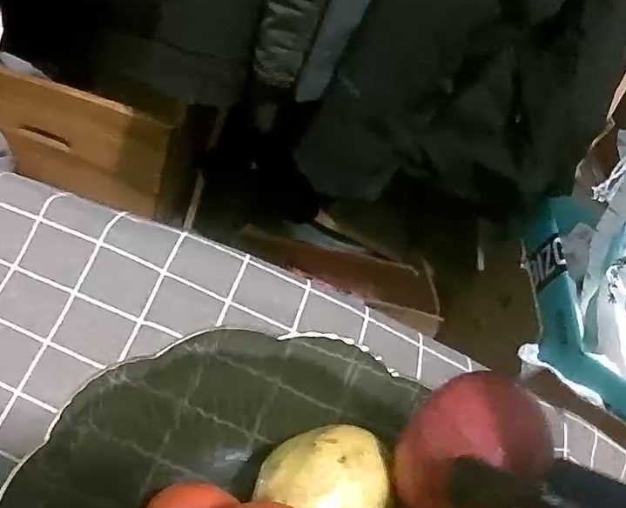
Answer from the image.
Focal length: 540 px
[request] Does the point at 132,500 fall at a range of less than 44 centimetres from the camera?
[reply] Yes
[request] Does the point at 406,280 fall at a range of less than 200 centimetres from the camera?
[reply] Yes
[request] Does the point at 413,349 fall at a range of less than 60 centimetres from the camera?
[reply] Yes
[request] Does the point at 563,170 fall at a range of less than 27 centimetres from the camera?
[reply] No
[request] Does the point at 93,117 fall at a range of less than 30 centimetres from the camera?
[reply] No
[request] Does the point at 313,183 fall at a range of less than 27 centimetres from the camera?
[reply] No
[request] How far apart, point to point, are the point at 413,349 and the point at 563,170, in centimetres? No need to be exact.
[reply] 35
